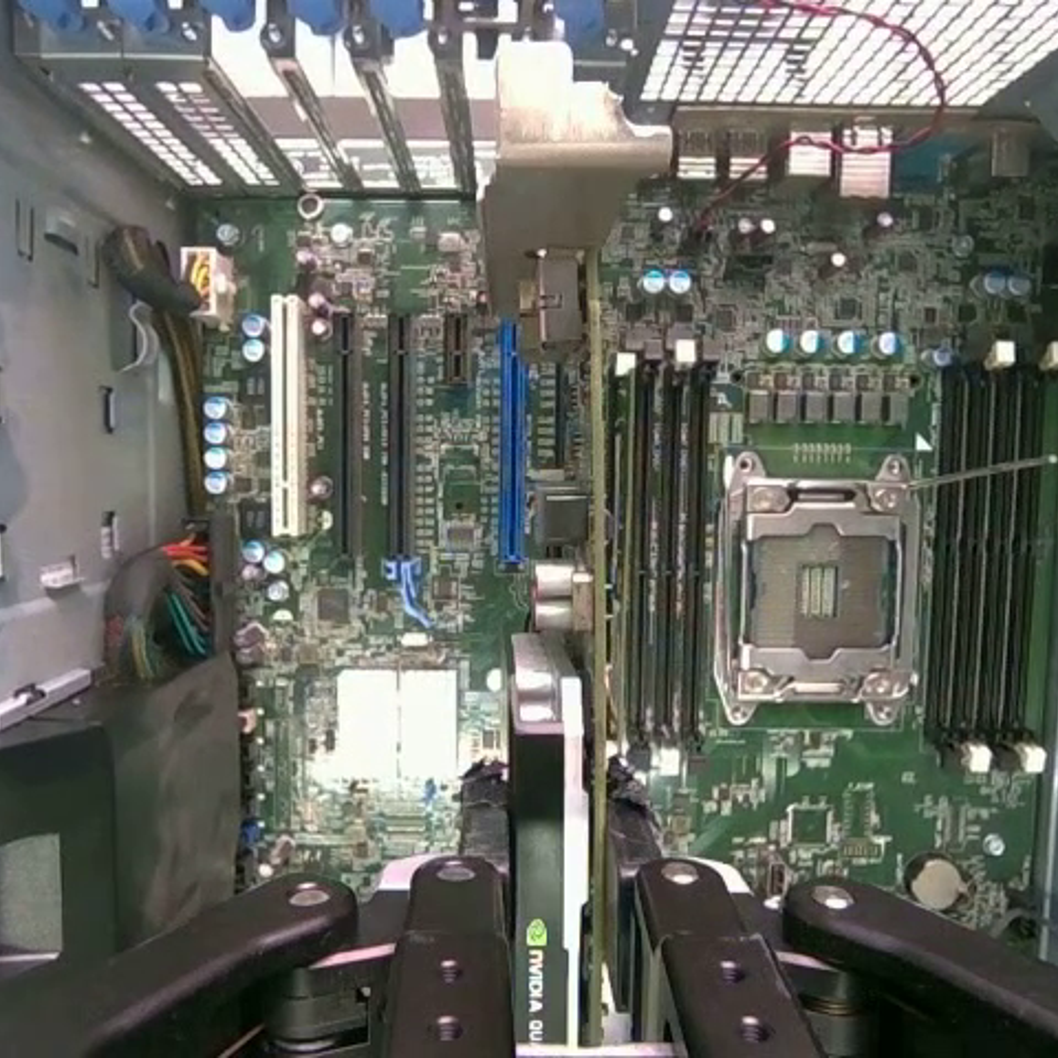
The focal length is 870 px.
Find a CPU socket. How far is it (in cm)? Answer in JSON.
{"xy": [816, 556], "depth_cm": 32.5}
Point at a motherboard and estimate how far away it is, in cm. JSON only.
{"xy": [832, 362], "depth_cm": 32.1}
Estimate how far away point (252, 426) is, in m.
0.32
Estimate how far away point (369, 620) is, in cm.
32.9
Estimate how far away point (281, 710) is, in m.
0.33
